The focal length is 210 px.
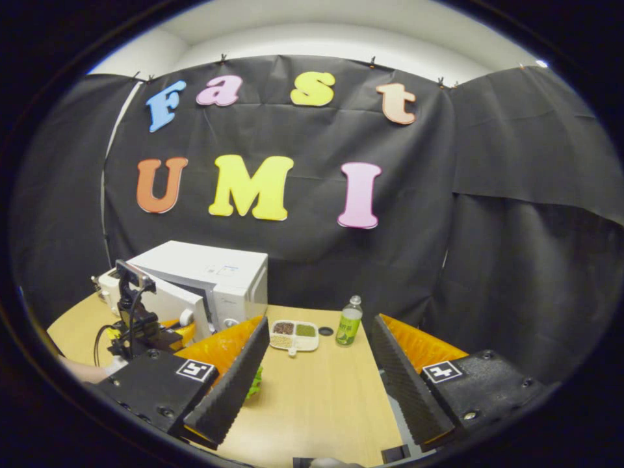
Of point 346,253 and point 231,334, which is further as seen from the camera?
point 346,253

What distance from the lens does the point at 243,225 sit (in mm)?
867

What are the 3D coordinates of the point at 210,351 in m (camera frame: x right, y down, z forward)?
(-0.056, 0.072, 0.085)

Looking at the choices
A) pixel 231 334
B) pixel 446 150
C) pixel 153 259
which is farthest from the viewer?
pixel 446 150

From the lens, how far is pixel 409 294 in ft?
2.883

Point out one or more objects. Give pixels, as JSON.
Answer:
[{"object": "wooden table", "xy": [314, 403]}]

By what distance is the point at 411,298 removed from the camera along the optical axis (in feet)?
2.890

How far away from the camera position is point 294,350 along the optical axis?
525mm

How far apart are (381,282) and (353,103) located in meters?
0.931

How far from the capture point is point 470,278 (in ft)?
2.109

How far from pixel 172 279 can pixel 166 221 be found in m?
0.532

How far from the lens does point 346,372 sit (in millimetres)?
453

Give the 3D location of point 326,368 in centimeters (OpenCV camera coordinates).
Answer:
(3.8, 42.7, 46.6)

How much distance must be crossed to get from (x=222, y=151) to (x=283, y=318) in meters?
0.832

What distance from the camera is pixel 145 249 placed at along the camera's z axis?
852mm

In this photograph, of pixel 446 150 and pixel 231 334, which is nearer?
pixel 231 334

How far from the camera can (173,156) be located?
766 mm

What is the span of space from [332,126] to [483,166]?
2.206ft
